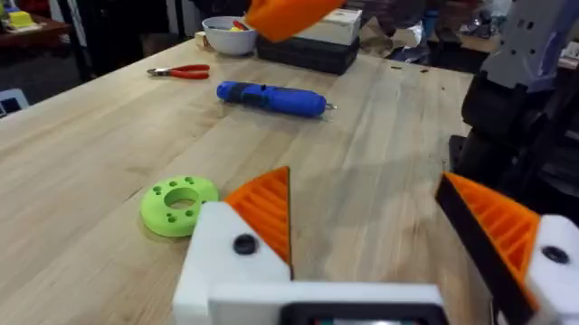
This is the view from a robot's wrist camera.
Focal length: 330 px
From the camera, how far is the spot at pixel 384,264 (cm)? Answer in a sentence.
The spot at pixel 384,264 has a depth from the camera of 35.0 centimeters.
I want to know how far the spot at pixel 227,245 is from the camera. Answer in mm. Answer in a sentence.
The distance between the lens and the spot at pixel 227,245 is 131 millimeters.
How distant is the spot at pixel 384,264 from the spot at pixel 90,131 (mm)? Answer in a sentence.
The segment joining the spot at pixel 90,131 and the spot at pixel 384,264 has a length of 479 millimeters.
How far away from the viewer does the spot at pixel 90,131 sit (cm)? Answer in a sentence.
The distance between the lens and the spot at pixel 90,131 is 52.3 centimeters.
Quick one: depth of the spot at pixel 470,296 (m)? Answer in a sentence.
Along the camera's viewing axis, the spot at pixel 470,296 is 0.327 meters out.
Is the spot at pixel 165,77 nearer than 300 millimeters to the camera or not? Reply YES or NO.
NO
